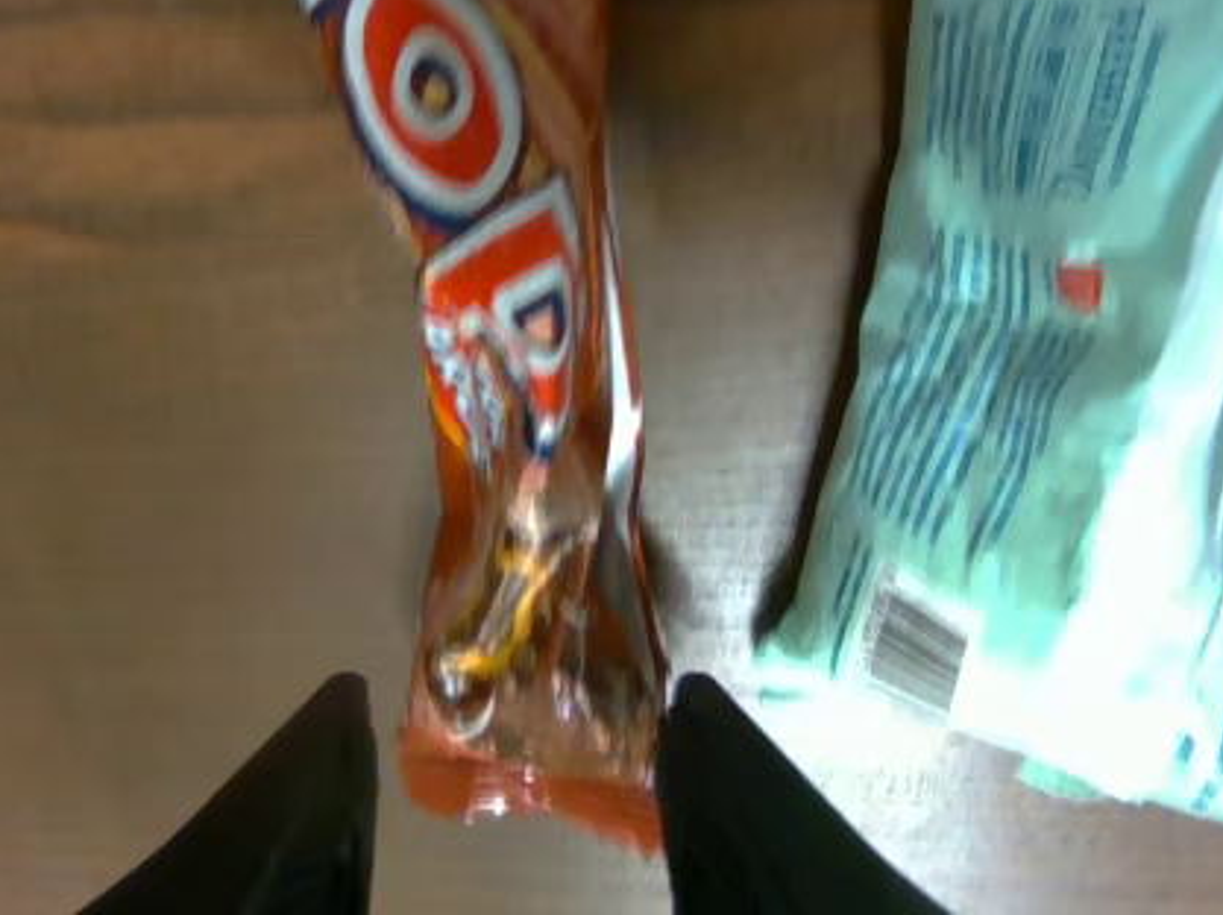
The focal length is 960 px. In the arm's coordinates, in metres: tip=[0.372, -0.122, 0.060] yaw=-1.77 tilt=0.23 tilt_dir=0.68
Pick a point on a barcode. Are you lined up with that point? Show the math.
Barcode: at (919, 646)
Where the gripper would land: (552, 553)
Error right in the picture: about 0.048 m
Error up in the picture: about -0.008 m
Picture right, in the arm's axes = (cos(yaw), sin(yaw)) = (cos(-1.77), sin(-1.77)) = (-0.198, -0.980)
Picture up, in the arm's axes = (-sin(yaw), cos(yaw)) = (0.980, -0.198)
Move = error right * picture right + error up * picture up = 0.048 * (-0.198, -0.980) + (-0.008) * (0.980, -0.198) = (-0.017, -0.045) m
New position = tip + move = (0.372, -0.122) + (-0.017, -0.045) = (0.355, -0.167) m
Length of the move = sqrt((-0.017)^2 + (-0.045)^2) = 0.048 m
Lined up (within 0.02 m)? 0.048 >= 0.02, so no
